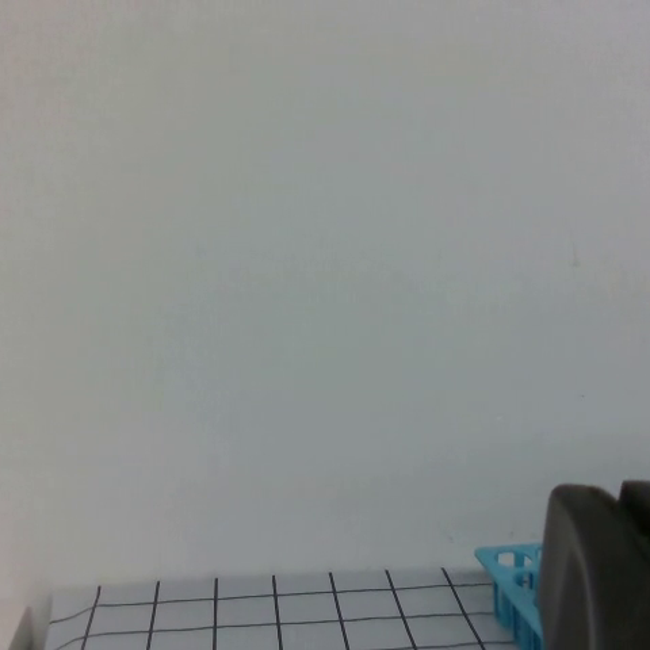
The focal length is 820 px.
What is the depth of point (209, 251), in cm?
60.9
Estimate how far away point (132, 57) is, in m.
0.57
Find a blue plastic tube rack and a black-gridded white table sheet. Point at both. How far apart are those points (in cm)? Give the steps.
Blue plastic tube rack: at (507, 576), depth ≈ 59.0 cm
Black-gridded white table sheet: at (268, 611), depth ≈ 62.8 cm
Gap across the image ≈ 17.5 cm
Depth gap = 62.8 − 59.0 = 3.8 cm
Distance = √(gap across the image² + depth gap²) = √(17.5² + 3.8²) = 17.9 cm
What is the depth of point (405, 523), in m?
0.68
